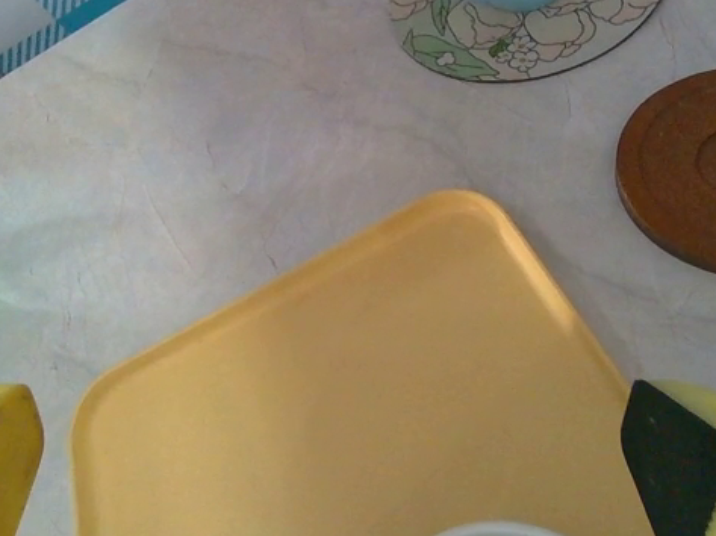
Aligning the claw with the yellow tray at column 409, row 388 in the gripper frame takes 3.9 cm right and 13.9 cm down.
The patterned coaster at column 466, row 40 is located 33.1 cm from the end effector's fingertips.
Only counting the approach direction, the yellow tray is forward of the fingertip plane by 14.6 cm.
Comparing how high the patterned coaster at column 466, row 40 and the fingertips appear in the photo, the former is higher.
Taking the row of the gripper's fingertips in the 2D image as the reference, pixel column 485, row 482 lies below it.
